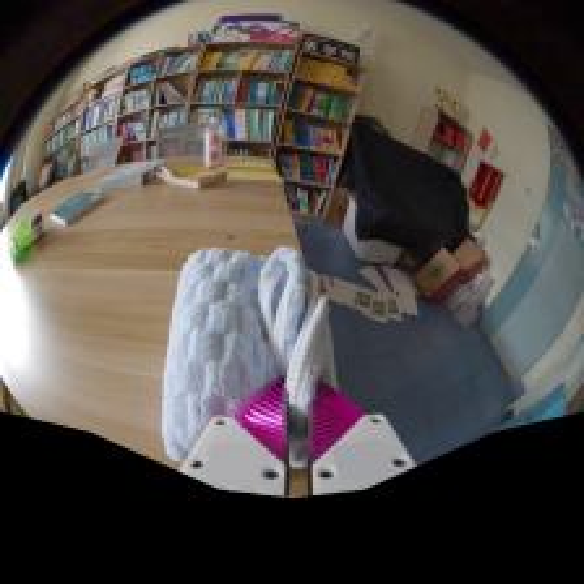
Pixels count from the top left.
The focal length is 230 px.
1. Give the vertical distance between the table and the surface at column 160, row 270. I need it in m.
0.000 m
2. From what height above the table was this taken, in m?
0.220 m
